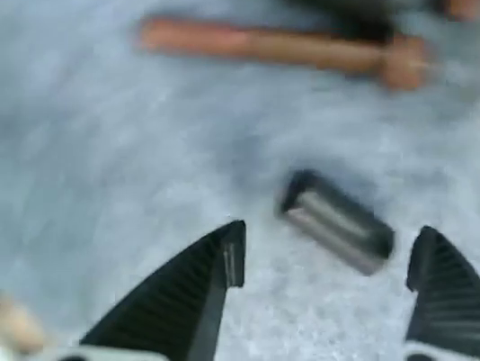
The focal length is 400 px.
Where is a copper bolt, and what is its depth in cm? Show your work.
Position in the image: (280, 46)
Edge pixels: (142, 21), (429, 66)
Size in the image = √((429 − 142)² + (66 − 21)²) = 291 px
Physical size ≈ 7.8 cm
Depth = focal length × physical size ÷ size in the image = 400 × 7.8 ÷ 291 = 10.7 cm
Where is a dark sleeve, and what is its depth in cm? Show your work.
Position in the image: (336, 221)
Edge pixels: (287, 186), (388, 258)
Size in the image = √((388 − 287)² + (258 − 186)²) = 124 px
Physical size ≈ 3.9 cm
Depth = focal length × physical size ÷ size in the image = 400 × 3.9 ÷ 124 = 12.6 cm
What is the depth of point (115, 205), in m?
0.14
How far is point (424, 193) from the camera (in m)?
0.13
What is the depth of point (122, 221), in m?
0.14
